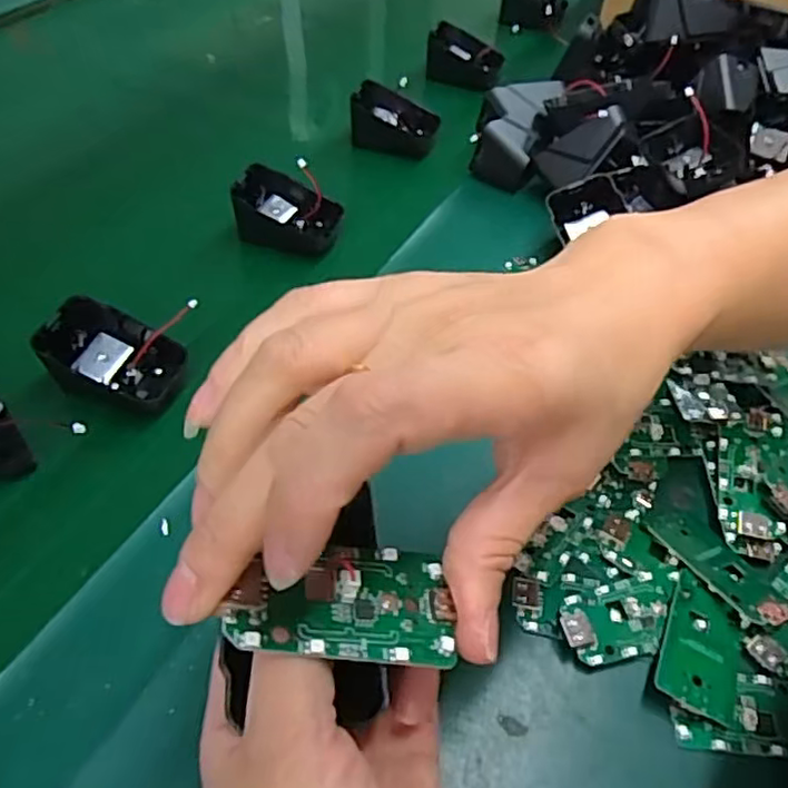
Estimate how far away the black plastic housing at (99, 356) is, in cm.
35.8
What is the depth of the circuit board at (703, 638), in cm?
28.3
